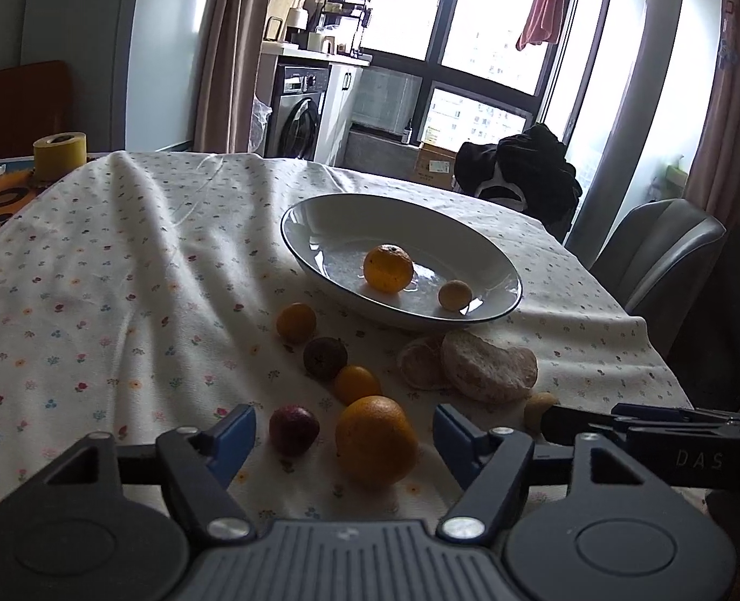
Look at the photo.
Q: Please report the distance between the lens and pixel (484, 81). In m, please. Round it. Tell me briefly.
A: The range from the camera to pixel (484, 81) is 2.42 m.
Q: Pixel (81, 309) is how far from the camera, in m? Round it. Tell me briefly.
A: The distance between the lens and pixel (81, 309) is 0.22 m.
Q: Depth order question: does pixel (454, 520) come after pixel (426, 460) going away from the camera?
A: No
